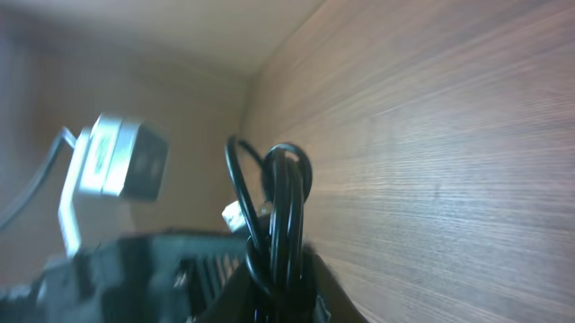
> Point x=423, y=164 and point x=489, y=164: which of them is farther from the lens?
point x=423, y=164
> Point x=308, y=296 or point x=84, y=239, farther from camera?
point x=84, y=239
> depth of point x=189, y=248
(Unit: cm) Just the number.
14.0
